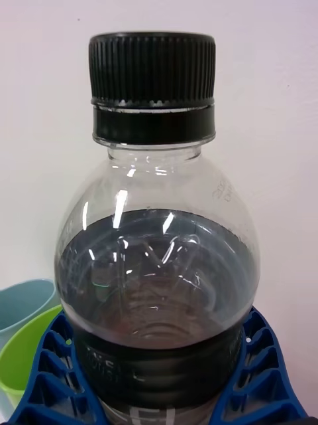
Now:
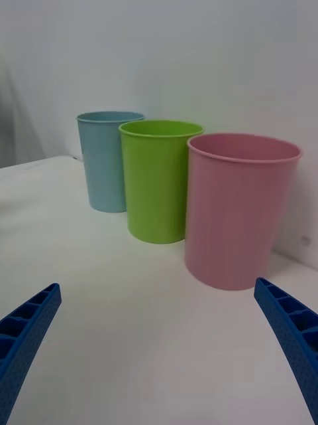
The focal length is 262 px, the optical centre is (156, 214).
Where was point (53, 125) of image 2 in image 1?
out of view
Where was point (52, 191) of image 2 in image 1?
out of view
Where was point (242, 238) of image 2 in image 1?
out of view
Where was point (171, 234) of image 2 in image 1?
out of view
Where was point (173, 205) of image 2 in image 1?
out of view
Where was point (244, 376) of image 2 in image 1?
out of view
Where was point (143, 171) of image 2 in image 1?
out of view
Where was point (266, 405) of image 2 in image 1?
out of view
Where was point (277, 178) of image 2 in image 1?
out of view
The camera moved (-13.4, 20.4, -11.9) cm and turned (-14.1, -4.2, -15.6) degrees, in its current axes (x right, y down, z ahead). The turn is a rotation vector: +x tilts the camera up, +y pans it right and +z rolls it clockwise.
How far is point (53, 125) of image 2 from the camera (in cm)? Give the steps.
In image 1: out of view, so can't triangulate
Estimated depth ≈ 106.5 cm
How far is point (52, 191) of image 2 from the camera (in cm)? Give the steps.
In image 1: out of view, so can't triangulate
Estimated depth ≈ 76.8 cm
